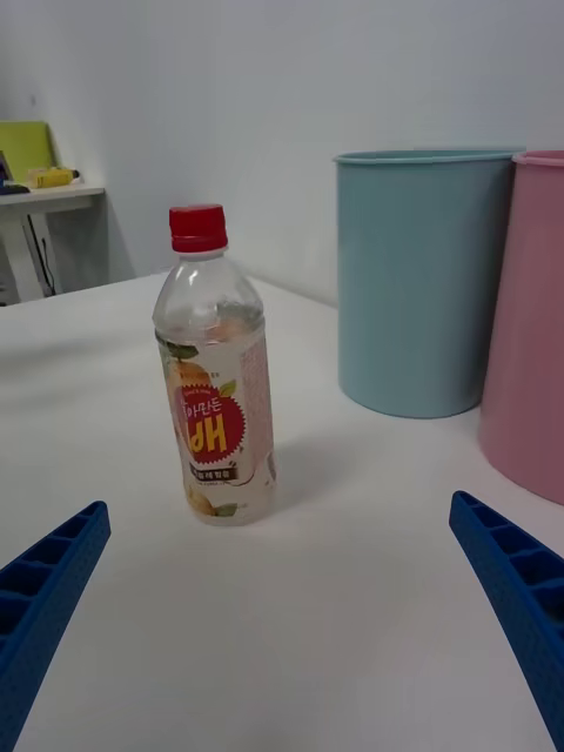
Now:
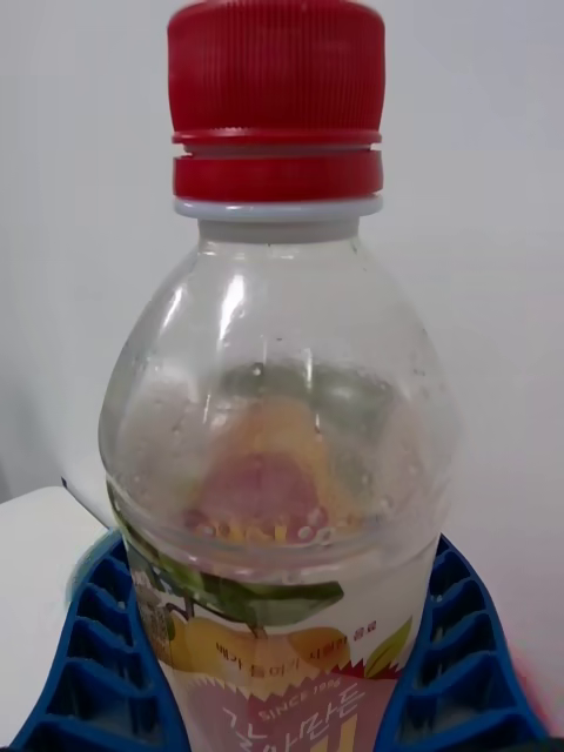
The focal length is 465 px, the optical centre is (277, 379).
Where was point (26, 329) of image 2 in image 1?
[186, 105]
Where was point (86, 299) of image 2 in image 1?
[272, 22]
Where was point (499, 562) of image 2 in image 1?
out of view
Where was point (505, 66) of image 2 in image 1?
out of view
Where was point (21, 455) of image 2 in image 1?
[162, 259]
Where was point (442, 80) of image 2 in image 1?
out of view
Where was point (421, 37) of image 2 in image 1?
out of view
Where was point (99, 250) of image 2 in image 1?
out of view
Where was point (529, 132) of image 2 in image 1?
out of view
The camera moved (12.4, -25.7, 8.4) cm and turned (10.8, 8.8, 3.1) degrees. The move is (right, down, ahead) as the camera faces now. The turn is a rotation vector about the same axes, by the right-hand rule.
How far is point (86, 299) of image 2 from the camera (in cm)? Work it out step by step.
Match in image 1: (272, 22)
Lens distortion: too large to triangulate
Depth ≈ 62.2 cm
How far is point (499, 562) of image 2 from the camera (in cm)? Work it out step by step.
Match in image 1: out of view, so can't triangulate
Depth ≈ 27.6 cm
